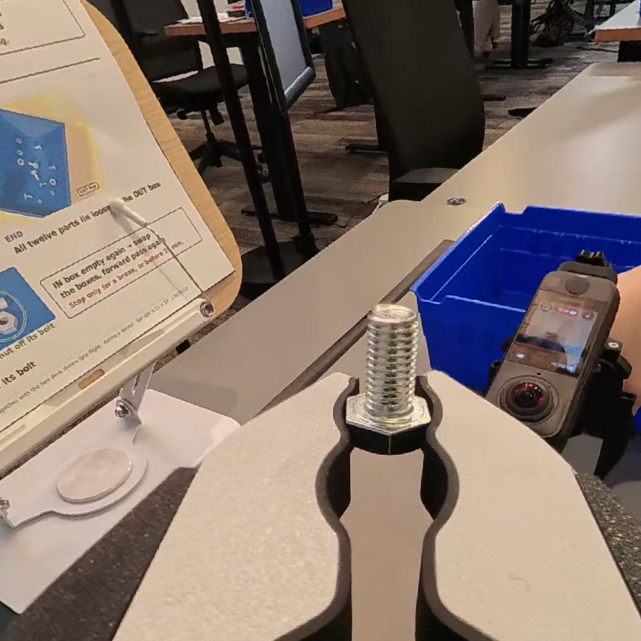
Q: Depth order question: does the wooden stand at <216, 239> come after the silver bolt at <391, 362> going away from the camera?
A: yes
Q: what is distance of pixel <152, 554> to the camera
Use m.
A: 0.078 metres
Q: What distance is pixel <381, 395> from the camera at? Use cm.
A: 10.5 centimetres
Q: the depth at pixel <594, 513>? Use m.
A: 0.079 metres
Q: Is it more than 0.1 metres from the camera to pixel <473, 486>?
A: no
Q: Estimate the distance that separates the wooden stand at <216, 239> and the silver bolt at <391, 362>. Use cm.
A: 39.9 centimetres
